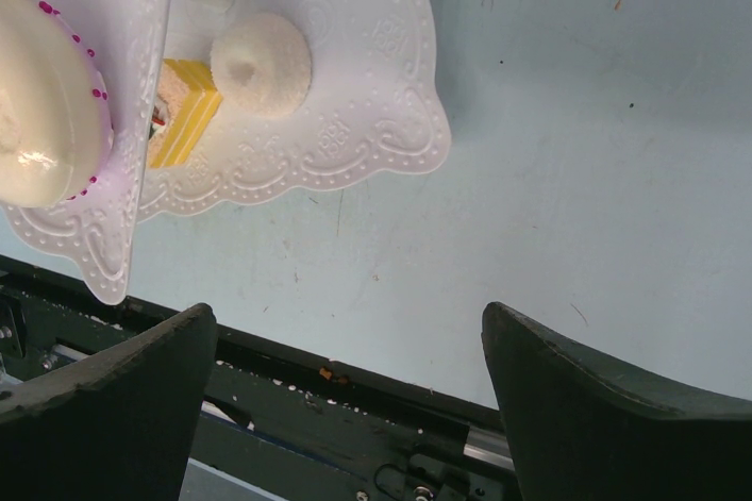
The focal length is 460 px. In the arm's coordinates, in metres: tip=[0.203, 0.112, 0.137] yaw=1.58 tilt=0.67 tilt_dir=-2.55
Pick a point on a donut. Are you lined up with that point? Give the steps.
Donut: pixel (11, 82)
Spot straight below the gripper: (442, 214)
Error right in the image ≈ -0.083 m
Error up in the image ≈ 0.072 m
Image right, in the arm's axes = (cos(yaw), sin(yaw)) = (cos(1.58), sin(1.58)) = (-0.009, 1.000)
Image up, in the arm's axes = (-sin(yaw), cos(yaw)) = (-1.000, -0.009)
Move = error right × image right + error up × image up = -0.083 × (-0.009, 1.000) + 0.072 × (-1.000, -0.009) = (-0.071, -0.084) m
Target = tip + move = (0.203, 0.112) + (-0.071, -0.084) = (0.132, 0.028) m
Length of the move = √((-0.071)² + (-0.084)²) = 0.110 m
Lined up (within 0.02 m)? 0.110 ≥ 0.02, so no
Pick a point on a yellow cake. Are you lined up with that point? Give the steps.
Yellow cake: pixel (189, 100)
Spot straight below the gripper: (442, 214)
Error right in the image ≈ -0.141 m
Error up in the image ≈ 0.065 m
Image right, in the arm's axes = (cos(yaw), sin(yaw)) = (cos(1.58), sin(1.58)) = (-0.009, 1.000)
Image up, in the arm's axes = (-sin(yaw), cos(yaw)) = (-1.000, -0.009)
Move = error right × image right + error up × image up = -0.141 × (-0.009, 1.000) + 0.065 × (-1.000, -0.009) = (-0.064, -0.142) m
Target = tip + move = (0.203, 0.112) + (-0.064, -0.142) = (0.139, -0.030) m
Length of the move = √((-0.064)² + (-0.142)²) = 0.156 m
Lined up (within 0.02 m)? 0.156 ≥ 0.02, so no
